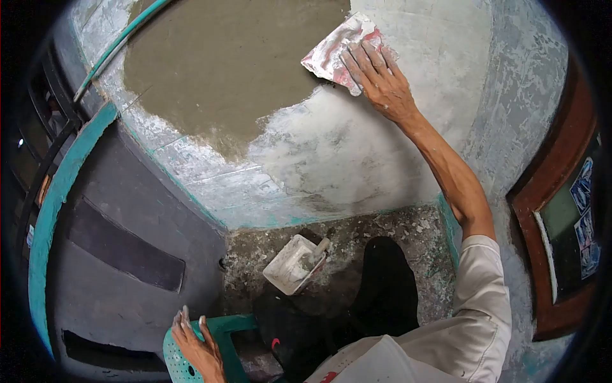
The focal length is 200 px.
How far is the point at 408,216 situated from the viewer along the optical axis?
894 mm

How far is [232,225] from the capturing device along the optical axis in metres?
0.994

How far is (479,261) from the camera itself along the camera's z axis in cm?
20.5

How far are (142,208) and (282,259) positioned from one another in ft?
2.075

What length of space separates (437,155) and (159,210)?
35.04 inches

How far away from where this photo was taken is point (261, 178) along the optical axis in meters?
0.695

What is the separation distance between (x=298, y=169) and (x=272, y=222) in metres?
0.416

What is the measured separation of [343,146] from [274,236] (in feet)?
2.070

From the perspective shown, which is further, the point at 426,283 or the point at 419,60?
the point at 426,283

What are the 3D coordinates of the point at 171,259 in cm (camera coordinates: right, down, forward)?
(-53.5, 25.0, 60.9)

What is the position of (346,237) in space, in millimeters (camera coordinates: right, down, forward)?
(185, 200, 926)

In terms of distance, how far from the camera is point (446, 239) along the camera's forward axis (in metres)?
0.774

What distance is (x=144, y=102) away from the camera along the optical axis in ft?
1.229

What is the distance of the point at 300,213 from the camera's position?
3.011ft

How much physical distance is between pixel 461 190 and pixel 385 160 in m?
0.374

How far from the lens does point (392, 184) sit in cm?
74.8

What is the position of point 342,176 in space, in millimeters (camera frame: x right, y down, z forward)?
(125, -71, 708)

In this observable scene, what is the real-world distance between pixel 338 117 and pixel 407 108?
0.218 m

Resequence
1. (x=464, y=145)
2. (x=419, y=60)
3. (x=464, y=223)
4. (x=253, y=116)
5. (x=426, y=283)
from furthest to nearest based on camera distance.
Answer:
(x=426, y=283) → (x=464, y=145) → (x=253, y=116) → (x=419, y=60) → (x=464, y=223)

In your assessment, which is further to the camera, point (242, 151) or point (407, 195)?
point (407, 195)

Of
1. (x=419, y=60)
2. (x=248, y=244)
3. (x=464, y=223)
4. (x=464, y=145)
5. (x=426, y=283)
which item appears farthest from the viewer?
(x=248, y=244)

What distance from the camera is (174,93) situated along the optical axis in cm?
38.0
